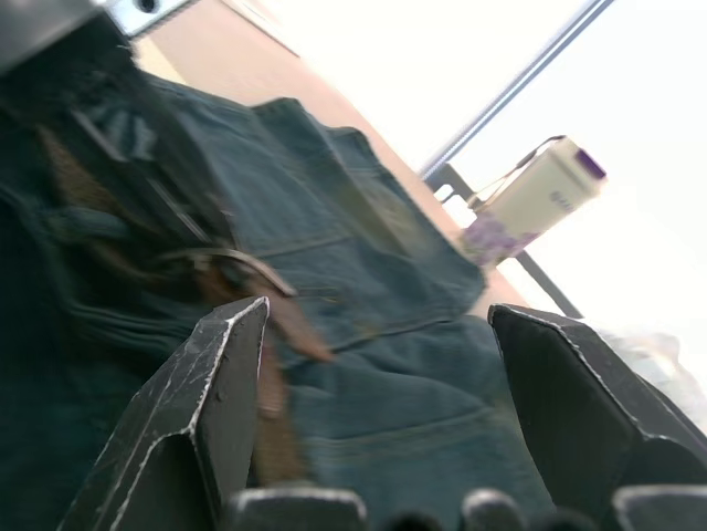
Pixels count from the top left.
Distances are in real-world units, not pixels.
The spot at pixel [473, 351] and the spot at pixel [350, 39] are 0.744m apart.
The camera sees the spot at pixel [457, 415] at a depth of 0.282m.
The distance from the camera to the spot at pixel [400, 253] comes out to 0.399m.
